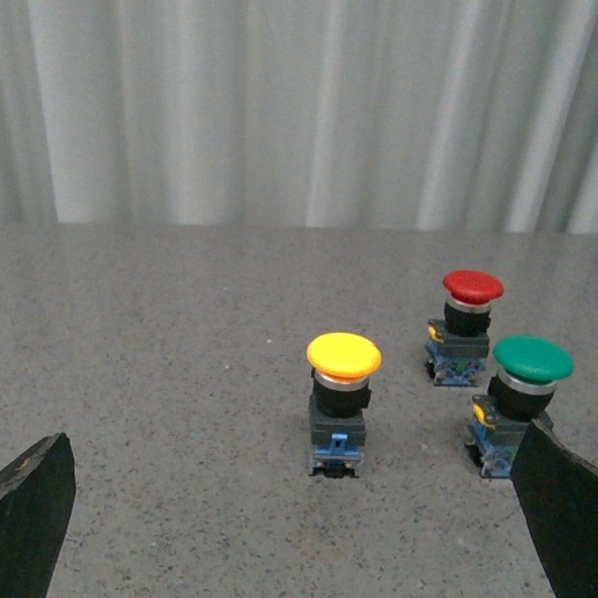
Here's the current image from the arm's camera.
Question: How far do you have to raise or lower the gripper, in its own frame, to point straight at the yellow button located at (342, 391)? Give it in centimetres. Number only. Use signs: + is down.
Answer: 9.8

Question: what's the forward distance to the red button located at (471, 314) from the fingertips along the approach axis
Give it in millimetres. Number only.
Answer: 234

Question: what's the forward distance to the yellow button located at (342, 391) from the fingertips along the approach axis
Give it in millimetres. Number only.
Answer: 147

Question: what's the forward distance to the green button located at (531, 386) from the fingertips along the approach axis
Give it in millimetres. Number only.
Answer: 144

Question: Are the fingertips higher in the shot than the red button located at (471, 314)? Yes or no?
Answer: No

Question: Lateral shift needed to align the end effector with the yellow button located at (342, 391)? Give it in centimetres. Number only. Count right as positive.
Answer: 4.5

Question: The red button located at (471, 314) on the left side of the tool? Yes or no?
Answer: No

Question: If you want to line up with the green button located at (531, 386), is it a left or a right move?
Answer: right

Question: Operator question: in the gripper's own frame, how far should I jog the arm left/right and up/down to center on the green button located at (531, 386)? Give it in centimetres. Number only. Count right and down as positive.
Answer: [14.0, 9.4]

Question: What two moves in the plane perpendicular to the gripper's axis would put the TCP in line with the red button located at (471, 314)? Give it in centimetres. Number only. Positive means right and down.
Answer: [14.5, 10.0]

